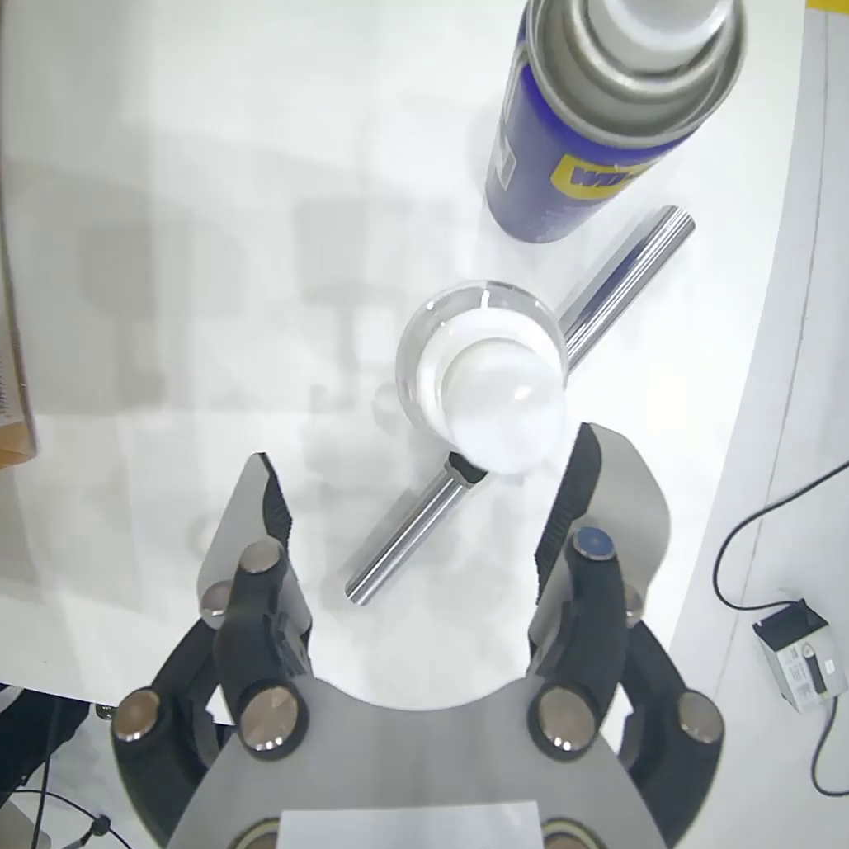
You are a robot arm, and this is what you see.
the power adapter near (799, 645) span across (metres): 0.140
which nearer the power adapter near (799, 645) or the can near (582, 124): can
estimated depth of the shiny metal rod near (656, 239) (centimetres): 15.6
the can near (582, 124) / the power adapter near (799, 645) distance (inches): 44.8
